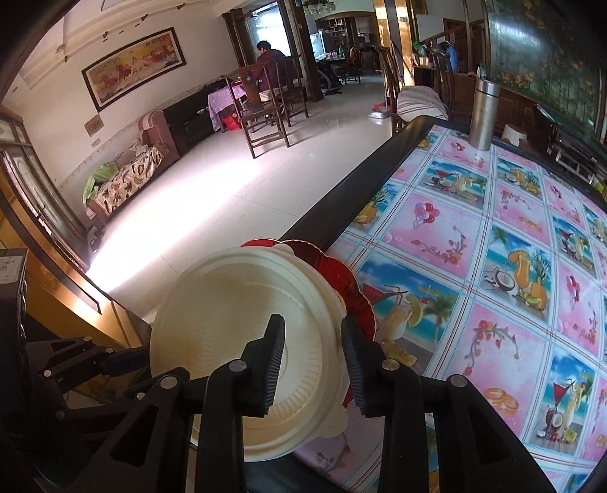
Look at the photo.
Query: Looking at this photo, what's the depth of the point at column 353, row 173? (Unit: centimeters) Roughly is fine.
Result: It's roughly 41 cm from the lens.
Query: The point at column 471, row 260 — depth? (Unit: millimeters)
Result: Maybe 254 mm.
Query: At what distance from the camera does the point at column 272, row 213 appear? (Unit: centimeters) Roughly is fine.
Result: I'd say 161 cm.
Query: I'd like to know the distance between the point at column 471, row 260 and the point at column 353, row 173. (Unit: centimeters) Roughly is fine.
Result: Around 26 cm.
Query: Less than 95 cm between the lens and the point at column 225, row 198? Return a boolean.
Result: False
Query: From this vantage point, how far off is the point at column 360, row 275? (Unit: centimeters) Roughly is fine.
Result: The point at column 360, row 275 sits about 27 cm away.
